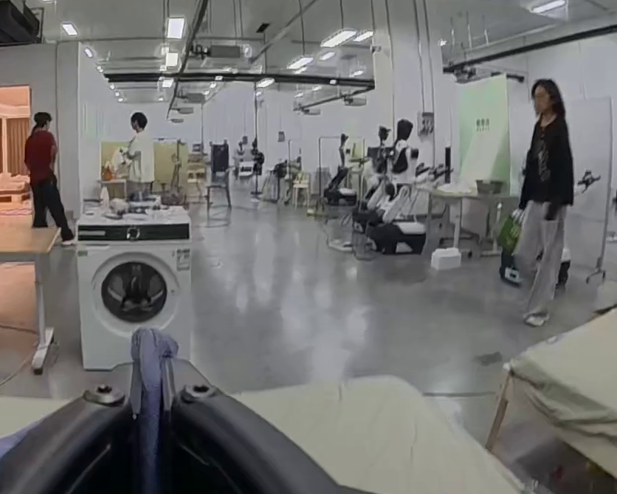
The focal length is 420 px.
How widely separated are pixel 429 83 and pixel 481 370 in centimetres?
610.9

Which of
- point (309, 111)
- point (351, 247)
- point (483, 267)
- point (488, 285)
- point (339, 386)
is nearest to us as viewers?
point (339, 386)

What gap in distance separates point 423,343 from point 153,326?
1.786 m

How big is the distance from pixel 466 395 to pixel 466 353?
514 mm

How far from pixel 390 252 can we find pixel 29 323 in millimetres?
3950

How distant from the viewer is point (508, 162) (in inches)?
190.08

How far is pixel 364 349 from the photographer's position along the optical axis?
2759 millimetres

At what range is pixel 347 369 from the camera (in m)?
2.488

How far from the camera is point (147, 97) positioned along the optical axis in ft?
24.026

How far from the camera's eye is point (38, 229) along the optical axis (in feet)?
7.293

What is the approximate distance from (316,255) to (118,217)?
322.2cm

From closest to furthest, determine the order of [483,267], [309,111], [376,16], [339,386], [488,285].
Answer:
1. [339,386]
2. [488,285]
3. [483,267]
4. [376,16]
5. [309,111]

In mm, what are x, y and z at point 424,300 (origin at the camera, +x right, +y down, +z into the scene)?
(1021, 471, 3635)

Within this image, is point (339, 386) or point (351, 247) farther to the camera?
point (351, 247)

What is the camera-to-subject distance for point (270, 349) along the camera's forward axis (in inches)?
105.36

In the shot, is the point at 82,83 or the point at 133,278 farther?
the point at 82,83

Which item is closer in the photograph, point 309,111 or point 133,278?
point 133,278

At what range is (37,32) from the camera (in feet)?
17.295

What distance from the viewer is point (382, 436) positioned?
974mm

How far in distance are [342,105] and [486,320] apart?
6.390 metres

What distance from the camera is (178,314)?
2.160 m

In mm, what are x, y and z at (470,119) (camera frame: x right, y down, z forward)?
(2324, -1616, 5502)

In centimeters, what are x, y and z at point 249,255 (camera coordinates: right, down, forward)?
(-67.6, 10.5, 488.5)
